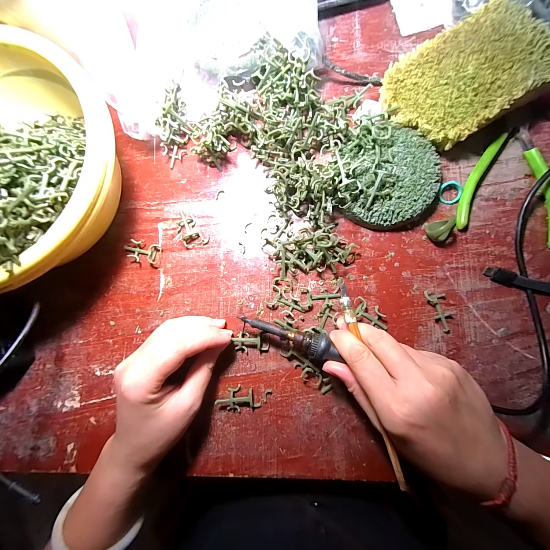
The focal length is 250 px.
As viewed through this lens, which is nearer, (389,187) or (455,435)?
(455,435)

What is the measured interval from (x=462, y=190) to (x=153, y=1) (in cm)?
35.7

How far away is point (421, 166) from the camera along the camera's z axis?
23.8 cm

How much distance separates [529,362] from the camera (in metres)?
0.234

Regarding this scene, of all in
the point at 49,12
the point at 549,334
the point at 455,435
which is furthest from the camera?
the point at 549,334

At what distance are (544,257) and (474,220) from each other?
72 mm

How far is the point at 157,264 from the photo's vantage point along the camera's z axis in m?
0.268

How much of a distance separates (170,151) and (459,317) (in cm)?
35.3

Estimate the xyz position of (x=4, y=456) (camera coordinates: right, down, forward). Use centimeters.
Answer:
(-27.9, 18.7, 25.3)

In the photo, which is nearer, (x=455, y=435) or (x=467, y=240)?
(x=455, y=435)

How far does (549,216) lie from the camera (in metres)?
0.245

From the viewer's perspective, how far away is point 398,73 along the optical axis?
9.38 inches

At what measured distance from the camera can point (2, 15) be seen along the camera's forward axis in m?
0.207

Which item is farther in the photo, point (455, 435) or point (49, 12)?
point (49, 12)

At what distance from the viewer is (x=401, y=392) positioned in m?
0.166

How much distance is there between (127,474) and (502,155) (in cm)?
46.2

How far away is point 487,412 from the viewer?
17.5 centimetres

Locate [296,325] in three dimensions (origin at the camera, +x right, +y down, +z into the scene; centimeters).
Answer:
(2.2, 5.2, 25.2)

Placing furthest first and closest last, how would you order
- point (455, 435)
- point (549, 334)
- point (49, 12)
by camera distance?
point (549, 334), point (49, 12), point (455, 435)

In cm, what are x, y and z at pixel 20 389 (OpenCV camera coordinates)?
(-27.1, 12.2, 26.2)

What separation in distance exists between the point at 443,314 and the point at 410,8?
13.50 inches

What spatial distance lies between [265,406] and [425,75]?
1.161 ft

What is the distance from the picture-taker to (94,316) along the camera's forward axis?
267mm
